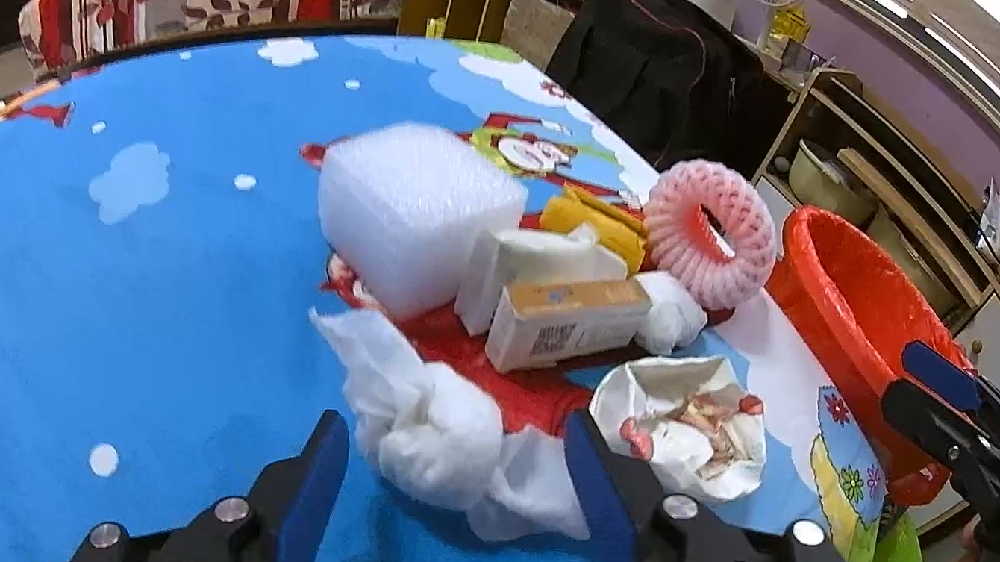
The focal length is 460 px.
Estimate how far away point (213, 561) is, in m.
0.057
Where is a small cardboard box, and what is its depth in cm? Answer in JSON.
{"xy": [545, 325], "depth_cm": 16.6}
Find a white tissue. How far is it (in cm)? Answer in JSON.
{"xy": [674, 322], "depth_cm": 19.1}
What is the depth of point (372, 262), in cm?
17.6
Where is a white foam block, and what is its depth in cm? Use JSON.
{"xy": [408, 197], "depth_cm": 16.2}
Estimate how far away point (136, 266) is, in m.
0.176
